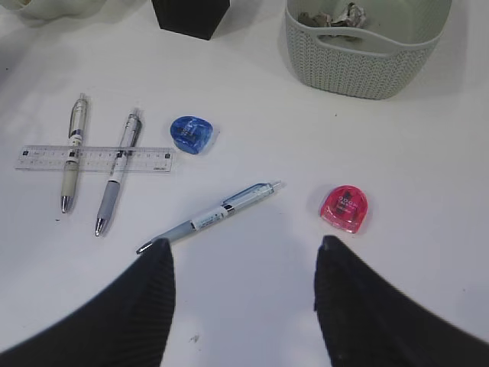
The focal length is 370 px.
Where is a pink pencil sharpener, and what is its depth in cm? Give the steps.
Pixel: (345, 209)
Opposite edges: (335, 226), (355, 186)
Size in pixels = sqrt((355 - 335)**2 + (226 - 186)**2) = 45 px
Actual size ~ 4.1 cm
Depth = focal length * actual size / size in pixels = 370 * 4.1 / 45 = 33.7 cm
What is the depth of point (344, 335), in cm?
9.2
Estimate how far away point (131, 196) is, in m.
0.37
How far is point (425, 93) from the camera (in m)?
0.41
